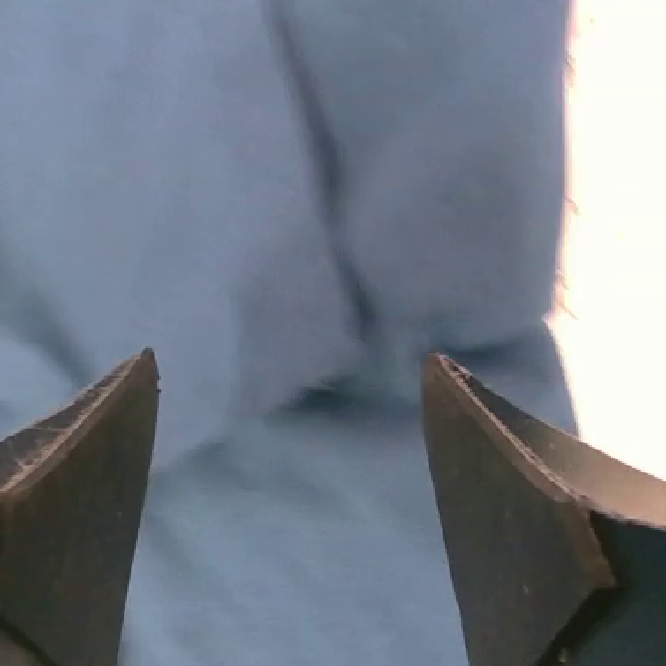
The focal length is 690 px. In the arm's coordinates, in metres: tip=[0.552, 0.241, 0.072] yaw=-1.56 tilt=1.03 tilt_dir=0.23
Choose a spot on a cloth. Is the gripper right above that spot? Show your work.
Cloth: pixel (219, 110)
Spot straight below the gripper: (342, 369)
Offset right in the image ≈ -0.034 m
Offset up in the image ≈ 0.075 m
Image right, in the arm's axes = (cos(yaw), sin(yaw)) = (cos(-1.56), sin(-1.56)) = (0.011, -1.000)
Image up, in the arm's axes = (-sin(yaw), cos(yaw)) = (1.000, 0.011)
Move = offset right * image right + offset up * image up = -0.034 * (0.011, -1.000) + 0.075 * (1.000, 0.011) = (0.075, 0.035) m
Target = tip + move = (0.552, 0.241) + (0.075, 0.035) = (0.627, 0.276) m
Length of the move = sqrt(0.075^2 + 0.035^2) = 0.083 m
Lined up (within 0.02 m)? 0.083 >= 0.02, so no
